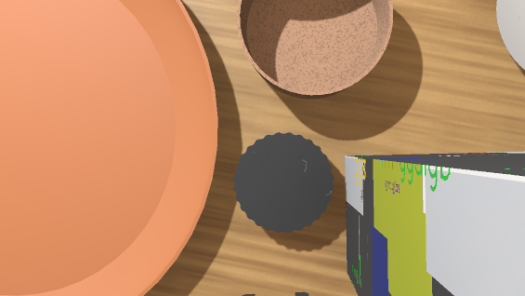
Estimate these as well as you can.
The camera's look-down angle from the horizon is 87 deg.
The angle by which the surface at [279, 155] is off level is 0 deg.
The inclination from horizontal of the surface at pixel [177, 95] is 23 deg.
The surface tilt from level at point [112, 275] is 24 deg.
